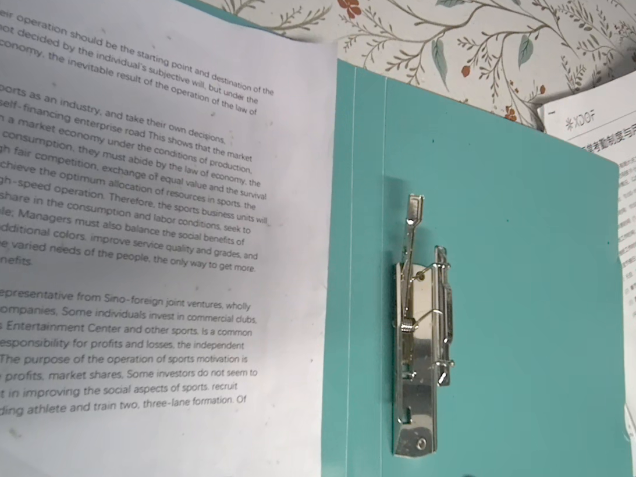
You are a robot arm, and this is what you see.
<question>the camera and the point at column 109, row 2 more than 40cm apart? Write 1 for yes and 0 for no.</question>
<answer>0</answer>
<question>Would the point at column 323, row 312 be farther from the viewpoint than the point at column 104, row 203? Write 1 for yes and 0 for no.</question>
<answer>1</answer>
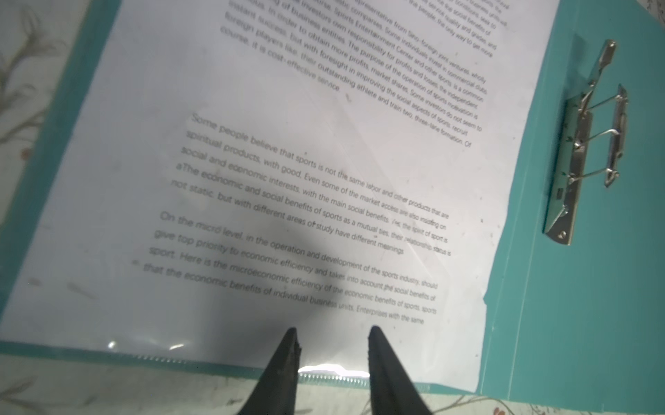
<question>the camera and the point at column 395, row 250 more than 28cm apart? Write 1 for yes and 0 for no.</question>
<answer>0</answer>
<question>Would the point at column 477, row 190 be farther from the viewpoint than the point at column 349, row 378? Write 1 for yes and 0 for no.</question>
<answer>1</answer>
